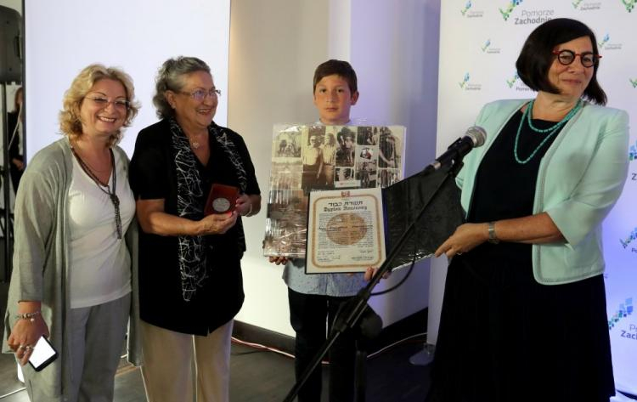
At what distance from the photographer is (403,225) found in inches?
62.2

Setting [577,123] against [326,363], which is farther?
[326,363]

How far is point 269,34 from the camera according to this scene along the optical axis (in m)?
3.34

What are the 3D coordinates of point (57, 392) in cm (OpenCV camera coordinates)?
(-90, 66, 180)

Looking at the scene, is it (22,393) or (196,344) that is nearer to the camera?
(196,344)

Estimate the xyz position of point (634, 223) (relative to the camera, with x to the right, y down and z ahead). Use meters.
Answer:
(1.62, 0.11, 2.68)

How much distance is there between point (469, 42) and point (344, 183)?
5.10ft

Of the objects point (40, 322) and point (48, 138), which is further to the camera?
point (48, 138)

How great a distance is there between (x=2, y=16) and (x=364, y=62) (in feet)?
9.53

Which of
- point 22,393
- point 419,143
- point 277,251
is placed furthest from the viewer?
point 419,143

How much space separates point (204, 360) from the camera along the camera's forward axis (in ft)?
6.81

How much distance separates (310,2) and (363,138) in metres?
1.49

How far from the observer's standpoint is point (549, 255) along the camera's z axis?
5.38ft

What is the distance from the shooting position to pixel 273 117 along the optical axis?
338 cm

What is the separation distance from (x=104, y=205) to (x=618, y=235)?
98.1 inches

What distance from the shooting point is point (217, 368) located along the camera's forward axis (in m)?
2.09

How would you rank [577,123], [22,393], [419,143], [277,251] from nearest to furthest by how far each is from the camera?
[577,123] < [277,251] < [22,393] < [419,143]

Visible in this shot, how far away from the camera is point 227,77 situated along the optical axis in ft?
10.2

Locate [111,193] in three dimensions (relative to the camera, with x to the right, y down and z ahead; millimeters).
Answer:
(-735, -27, 1847)

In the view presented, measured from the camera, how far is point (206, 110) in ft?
6.23

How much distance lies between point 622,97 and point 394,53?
139 centimetres

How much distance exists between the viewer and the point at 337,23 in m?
3.09

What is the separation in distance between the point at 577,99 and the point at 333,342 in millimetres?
1141
